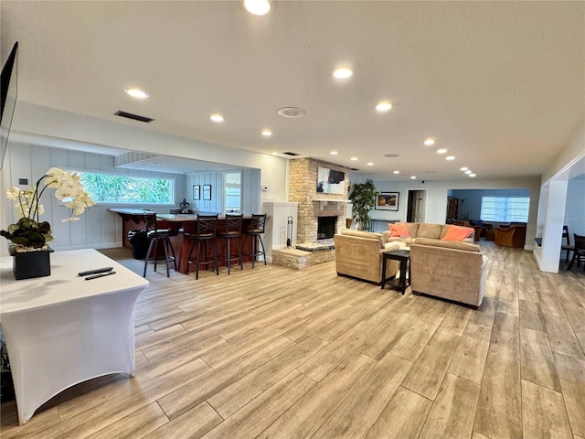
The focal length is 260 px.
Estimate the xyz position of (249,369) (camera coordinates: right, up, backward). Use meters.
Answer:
(-0.34, -1.21, -2.07)

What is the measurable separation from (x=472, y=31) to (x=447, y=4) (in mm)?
317

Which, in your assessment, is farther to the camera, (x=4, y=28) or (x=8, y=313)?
(x=4, y=28)

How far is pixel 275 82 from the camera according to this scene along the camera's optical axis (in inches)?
84.8

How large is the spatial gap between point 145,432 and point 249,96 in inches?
103

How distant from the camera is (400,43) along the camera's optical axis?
62.1 inches

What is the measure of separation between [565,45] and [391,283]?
10.9 feet

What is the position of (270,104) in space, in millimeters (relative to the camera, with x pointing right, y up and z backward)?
(-230, 1176, -2652)

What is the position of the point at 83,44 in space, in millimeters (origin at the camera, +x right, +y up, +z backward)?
(-1363, 1142, -1688)

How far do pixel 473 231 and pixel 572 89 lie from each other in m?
4.98

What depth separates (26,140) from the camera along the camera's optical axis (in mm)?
4918

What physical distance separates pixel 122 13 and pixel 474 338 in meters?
3.85

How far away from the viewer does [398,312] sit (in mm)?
3254

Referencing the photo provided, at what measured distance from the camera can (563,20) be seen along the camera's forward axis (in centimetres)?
133

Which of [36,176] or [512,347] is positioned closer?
[512,347]

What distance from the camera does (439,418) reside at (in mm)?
1653

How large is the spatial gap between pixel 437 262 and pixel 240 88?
330 cm

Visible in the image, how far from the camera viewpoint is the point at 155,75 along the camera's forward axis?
2.09 metres

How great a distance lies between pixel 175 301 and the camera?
3.38m

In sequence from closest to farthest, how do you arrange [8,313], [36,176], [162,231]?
[8,313]
[162,231]
[36,176]

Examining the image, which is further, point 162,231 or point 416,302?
point 162,231

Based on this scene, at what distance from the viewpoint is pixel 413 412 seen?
5.58ft

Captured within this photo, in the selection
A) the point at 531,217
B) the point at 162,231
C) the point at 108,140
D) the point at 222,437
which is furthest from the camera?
the point at 531,217
